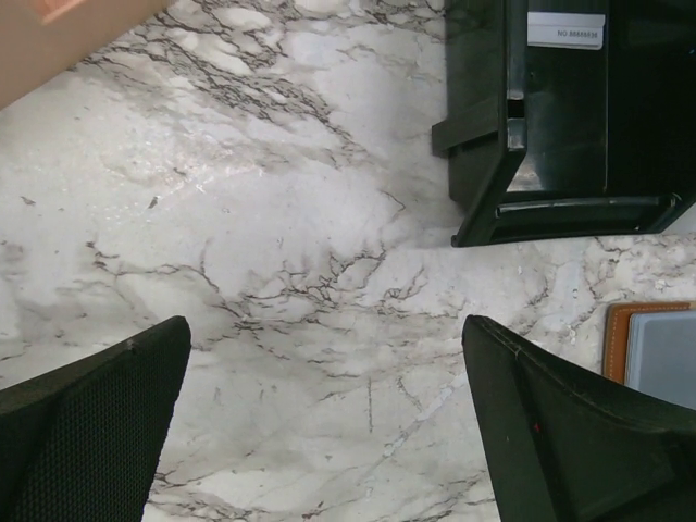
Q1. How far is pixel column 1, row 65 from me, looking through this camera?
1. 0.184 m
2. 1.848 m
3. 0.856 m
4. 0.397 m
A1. 1. 0.184 m

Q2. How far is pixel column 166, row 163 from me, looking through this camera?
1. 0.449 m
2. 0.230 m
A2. 2. 0.230 m

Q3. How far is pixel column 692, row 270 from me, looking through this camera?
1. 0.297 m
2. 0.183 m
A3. 1. 0.297 m

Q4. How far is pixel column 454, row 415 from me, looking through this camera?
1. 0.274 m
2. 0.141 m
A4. 1. 0.274 m

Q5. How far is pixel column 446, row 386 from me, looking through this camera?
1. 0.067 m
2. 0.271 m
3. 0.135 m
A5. 2. 0.271 m

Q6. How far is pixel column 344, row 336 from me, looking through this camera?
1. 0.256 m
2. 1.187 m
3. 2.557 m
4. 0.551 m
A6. 1. 0.256 m

